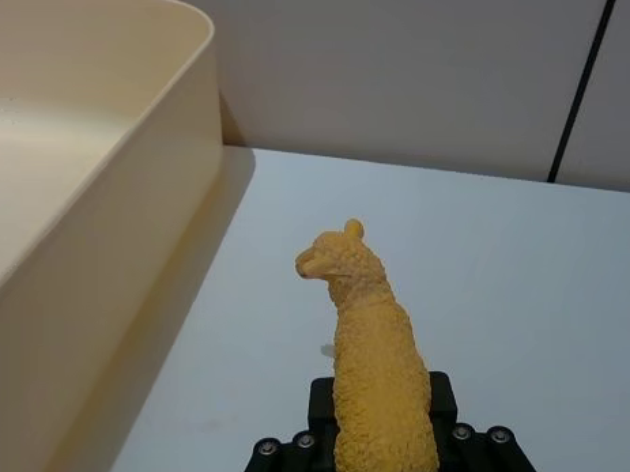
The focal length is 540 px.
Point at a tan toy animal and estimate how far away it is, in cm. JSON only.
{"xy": [385, 444], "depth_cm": 14.6}
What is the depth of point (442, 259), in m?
0.274
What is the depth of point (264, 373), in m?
0.218
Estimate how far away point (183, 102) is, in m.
0.224
